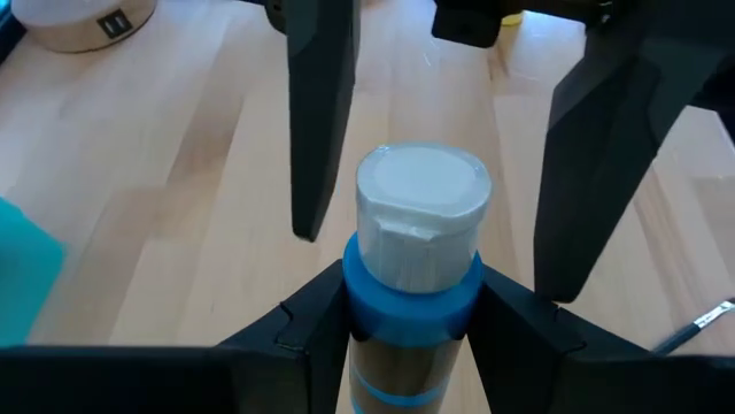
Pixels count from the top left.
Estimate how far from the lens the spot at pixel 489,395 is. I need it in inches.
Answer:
Approx. 3.3 inches.
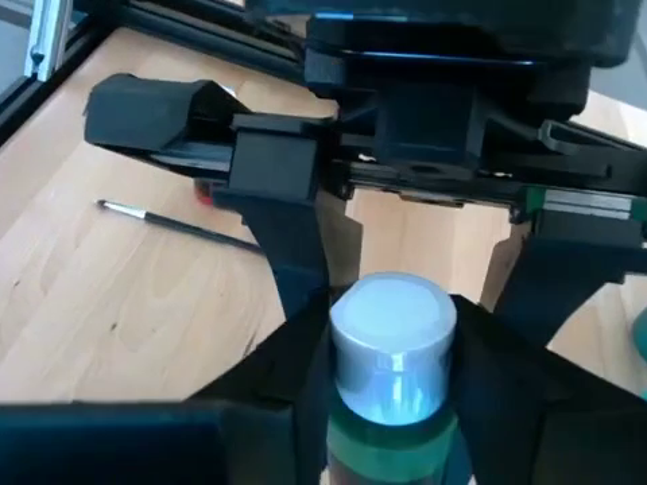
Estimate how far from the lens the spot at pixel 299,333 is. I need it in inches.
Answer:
Approx. 3.2 inches.
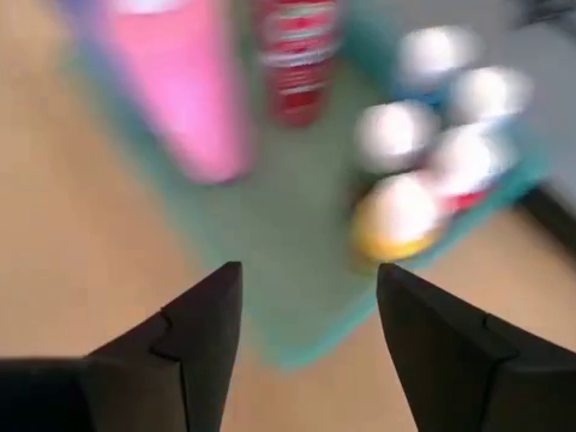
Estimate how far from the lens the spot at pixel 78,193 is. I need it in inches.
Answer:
Approx. 11.0 inches.
